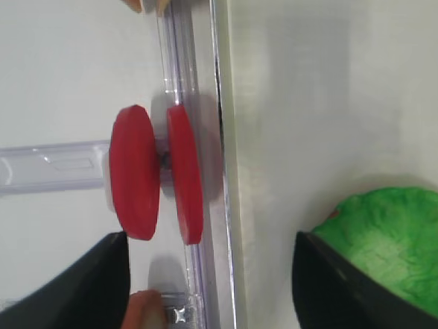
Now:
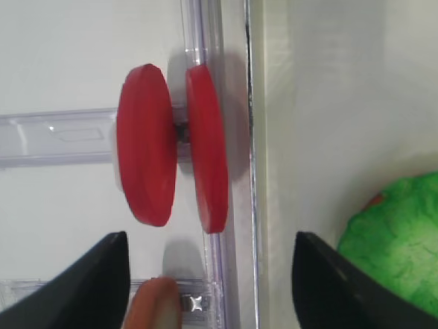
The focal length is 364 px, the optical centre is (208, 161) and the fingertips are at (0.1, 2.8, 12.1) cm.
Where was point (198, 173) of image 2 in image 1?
[178, 194]
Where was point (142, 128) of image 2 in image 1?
[131, 157]
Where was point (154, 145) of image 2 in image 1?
[141, 171]
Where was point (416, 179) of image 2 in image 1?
[364, 195]
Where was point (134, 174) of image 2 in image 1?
[125, 194]
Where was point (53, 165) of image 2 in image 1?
[47, 192]
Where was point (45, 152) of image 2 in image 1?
[40, 180]
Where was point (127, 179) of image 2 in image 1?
[117, 199]
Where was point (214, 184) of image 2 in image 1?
[192, 201]
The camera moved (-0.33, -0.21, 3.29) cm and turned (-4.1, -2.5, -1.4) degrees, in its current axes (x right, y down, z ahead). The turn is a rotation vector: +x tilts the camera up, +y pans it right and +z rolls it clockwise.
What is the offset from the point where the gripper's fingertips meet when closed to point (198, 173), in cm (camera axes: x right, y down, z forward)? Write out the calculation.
Match in image 1: (178, 194)
Lens distortion: small
With the camera's turn undone = (178, 194) rotated by (4.1, 2.5, 1.4) degrees = (194, 167)
Parallax in y = 167 - 173 = -6 px, too small to triangulate
Depth by eye ~ 16.3 cm
Right of the camera = (x - centre x) * depth / focal length = (198 - 208) * 16.3 / 364 = -0.4 cm
Down from the camera = (y - centre y) * depth / focal length = (173 - 161) * 16.3 / 364 = 0.5 cm
Offset = (right, down, depth) - fingertips = (-0.4, 0.5, 16.3) - (0.1, 2.8, 12.1) = (-0.5, -2.3, 4.2) cm
Between the fingers? no
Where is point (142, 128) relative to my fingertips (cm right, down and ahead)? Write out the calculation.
Match in image 1: (131, 157)
Lens distortion: small
With the camera's turn undone = (131, 157) rotated by (4.1, 2.5, 1.4) degrees = (148, 129)
Parallax in x = 148 - 142 = 6 px, too small to triangulate
Depth by eye ~ 15.4 cm
Right of the camera = (x - centre x) * depth / focal length = (142 - 208) * 15.4 / 364 = -2.8 cm
Down from the camera = (y - centre y) * depth / focal length = (128 - 161) * 15.4 / 364 = -1.4 cm
Offset = (right, down, depth) - fingertips = (-2.8, -1.4, 15.4) - (0.1, 2.8, 12.1) = (-2.9, -4.2, 3.3) cm
Between the fingers? no
